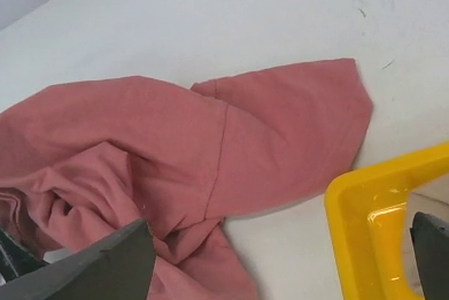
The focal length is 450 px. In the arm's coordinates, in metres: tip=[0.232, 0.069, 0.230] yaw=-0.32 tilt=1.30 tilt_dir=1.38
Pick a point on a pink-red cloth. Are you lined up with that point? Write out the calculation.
Pink-red cloth: at (85, 159)
Going straight down, the gripper lands at: (407, 296)
Gap right in the picture ≈ -0.250 m
Gap up in the picture ≈ 0.119 m
Picture right, in the arm's axes = (cos(yaw), sin(yaw)) = (cos(-0.32), sin(-0.32)) = (0.949, -0.315)
Picture up, in the arm's axes = (-sin(yaw), cos(yaw)) = (0.315, 0.949)
Move = gap right · picture right + gap up · picture up = -0.250 · (0.949, -0.315) + 0.119 · (0.315, 0.949) = (-0.200, 0.192) m
New position = tip + move = (0.232, 0.069) + (-0.200, 0.192) = (0.032, 0.261) m
Length of the move = √((-0.200)² + 0.192²) = 0.277 m
Lined up (within 0.02 m)? 0.277 ≥ 0.02, so no
